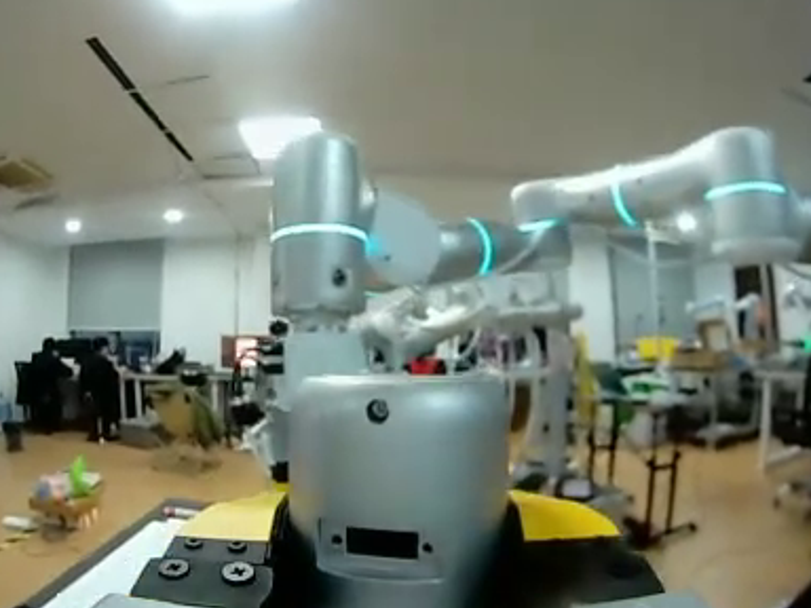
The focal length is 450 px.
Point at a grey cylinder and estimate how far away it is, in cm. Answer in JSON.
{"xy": [317, 237], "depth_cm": 40.7}
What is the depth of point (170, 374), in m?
4.504
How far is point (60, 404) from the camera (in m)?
4.120
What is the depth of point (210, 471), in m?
3.306
